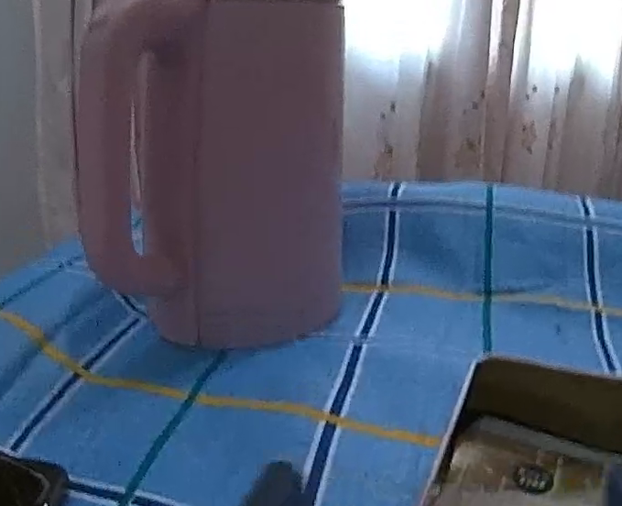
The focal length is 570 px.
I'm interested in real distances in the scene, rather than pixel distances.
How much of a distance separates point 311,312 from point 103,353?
0.13m

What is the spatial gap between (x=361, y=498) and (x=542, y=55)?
1.71 meters

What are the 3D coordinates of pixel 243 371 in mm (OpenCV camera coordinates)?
(-39, 65, 308)

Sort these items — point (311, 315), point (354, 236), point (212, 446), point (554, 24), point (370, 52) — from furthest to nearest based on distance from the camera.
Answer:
point (554, 24) > point (370, 52) > point (354, 236) > point (311, 315) > point (212, 446)

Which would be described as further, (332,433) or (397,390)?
(397,390)

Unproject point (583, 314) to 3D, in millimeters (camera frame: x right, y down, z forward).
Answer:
(186, 40, 349)

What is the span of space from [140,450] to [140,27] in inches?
7.68

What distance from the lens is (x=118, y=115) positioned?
0.821ft

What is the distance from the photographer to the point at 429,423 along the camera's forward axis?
0.849 ft

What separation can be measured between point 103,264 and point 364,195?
0.797ft

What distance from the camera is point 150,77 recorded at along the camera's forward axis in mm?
294

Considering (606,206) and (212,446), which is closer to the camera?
(212,446)

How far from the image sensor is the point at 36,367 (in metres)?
0.29

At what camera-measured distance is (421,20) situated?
1.23 metres

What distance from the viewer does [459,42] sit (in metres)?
1.30

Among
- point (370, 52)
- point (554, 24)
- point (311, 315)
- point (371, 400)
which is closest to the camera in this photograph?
point (371, 400)

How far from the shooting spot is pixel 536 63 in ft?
5.20

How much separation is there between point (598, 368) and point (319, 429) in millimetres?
173

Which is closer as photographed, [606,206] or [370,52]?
[606,206]

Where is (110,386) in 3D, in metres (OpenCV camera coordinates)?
(-0.115, 0.069, 0.295)

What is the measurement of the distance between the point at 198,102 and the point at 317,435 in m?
0.18

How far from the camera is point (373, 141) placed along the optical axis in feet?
4.08

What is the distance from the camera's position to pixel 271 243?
326mm
